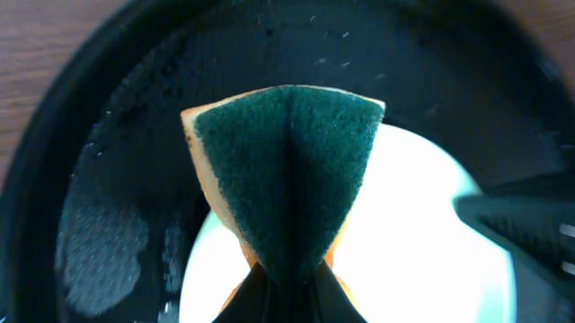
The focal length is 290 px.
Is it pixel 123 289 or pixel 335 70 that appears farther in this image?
pixel 335 70

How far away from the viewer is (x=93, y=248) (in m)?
0.141

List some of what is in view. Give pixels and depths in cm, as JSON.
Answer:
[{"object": "folded sponge", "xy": [287, 170], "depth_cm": 8.0}, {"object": "plate", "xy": [413, 242], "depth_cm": 18.5}]

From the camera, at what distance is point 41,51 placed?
0.480ft

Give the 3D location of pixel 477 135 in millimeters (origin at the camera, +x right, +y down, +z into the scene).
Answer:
(133, -19, 205)

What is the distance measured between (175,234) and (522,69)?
259mm

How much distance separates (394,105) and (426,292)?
0.397ft

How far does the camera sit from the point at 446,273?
0.187 m

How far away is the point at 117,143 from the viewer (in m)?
0.148

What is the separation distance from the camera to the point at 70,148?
0.451 feet

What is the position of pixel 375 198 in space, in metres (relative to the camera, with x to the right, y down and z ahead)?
(0.053, 0.023, 0.181)

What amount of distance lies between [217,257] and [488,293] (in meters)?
0.177

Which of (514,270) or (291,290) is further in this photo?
(514,270)

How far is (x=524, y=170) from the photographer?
21.3 cm

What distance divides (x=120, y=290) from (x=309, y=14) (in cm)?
18.5

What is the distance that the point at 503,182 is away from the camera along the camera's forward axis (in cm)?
20.7

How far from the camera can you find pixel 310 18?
17.9 centimetres

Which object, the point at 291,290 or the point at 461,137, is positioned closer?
the point at 291,290
